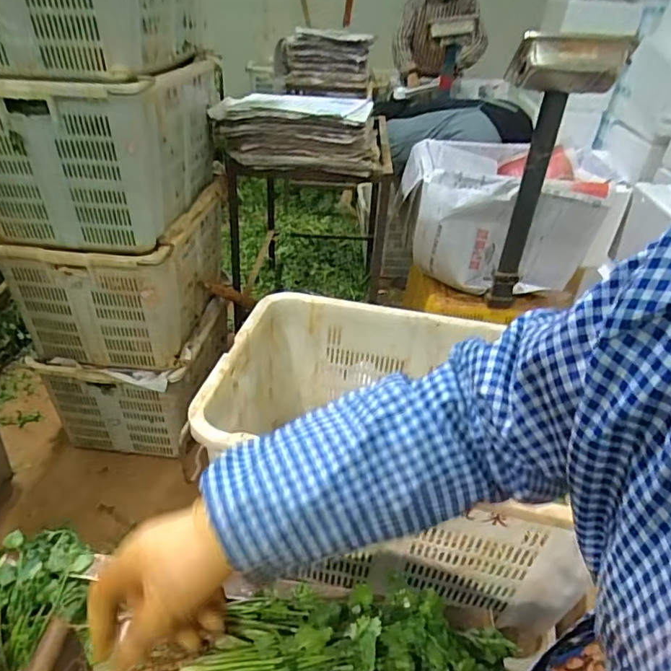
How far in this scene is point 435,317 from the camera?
42.14 inches

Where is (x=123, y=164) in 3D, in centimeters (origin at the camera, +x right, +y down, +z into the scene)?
(-46.3, -36.6, 114.5)

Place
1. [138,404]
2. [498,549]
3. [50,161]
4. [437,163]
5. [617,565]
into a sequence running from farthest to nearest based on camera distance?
1. [437,163]
2. [138,404]
3. [50,161]
4. [498,549]
5. [617,565]

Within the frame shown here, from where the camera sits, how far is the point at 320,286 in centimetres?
258.0

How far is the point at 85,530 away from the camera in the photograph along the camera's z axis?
1467mm

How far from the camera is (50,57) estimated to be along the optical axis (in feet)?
3.414

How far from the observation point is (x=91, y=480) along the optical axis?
1538 millimetres

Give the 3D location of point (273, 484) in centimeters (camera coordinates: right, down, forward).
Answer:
(-4.3, 10.2, 34.2)

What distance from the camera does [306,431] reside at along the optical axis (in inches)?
14.82

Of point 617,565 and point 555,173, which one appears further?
point 555,173

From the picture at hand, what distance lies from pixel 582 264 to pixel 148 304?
1.343 metres

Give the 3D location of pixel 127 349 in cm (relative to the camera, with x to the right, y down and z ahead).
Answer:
(-57.6, 4.1, 139.8)

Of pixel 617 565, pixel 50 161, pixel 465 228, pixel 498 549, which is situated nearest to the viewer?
pixel 617 565

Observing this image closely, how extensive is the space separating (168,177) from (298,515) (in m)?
1.168

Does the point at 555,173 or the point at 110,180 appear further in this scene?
the point at 555,173

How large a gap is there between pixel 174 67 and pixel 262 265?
1359 millimetres

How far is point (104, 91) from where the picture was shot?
3.438ft

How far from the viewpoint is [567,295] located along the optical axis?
175.7 cm

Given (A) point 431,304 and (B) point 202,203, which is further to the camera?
(A) point 431,304

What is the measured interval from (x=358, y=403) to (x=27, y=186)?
1.110 meters

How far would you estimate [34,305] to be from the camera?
1.336 meters

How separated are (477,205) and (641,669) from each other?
1555mm

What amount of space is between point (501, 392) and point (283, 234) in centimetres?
245.6
